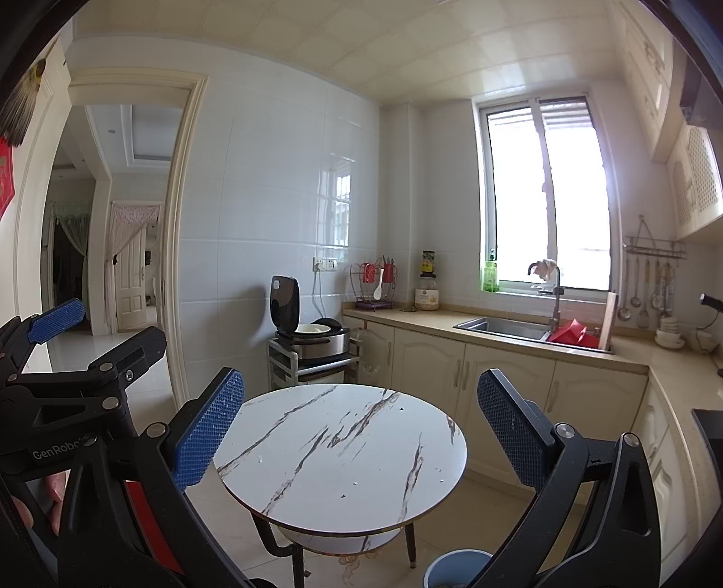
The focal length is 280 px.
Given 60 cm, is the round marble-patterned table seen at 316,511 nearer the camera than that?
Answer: yep
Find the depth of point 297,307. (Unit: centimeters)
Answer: 124.6 cm
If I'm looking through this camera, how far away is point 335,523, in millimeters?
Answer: 305 mm
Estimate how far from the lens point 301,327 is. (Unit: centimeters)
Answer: 141.5 cm
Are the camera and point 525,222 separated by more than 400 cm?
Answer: nope
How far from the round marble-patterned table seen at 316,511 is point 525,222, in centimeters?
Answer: 185.8 cm
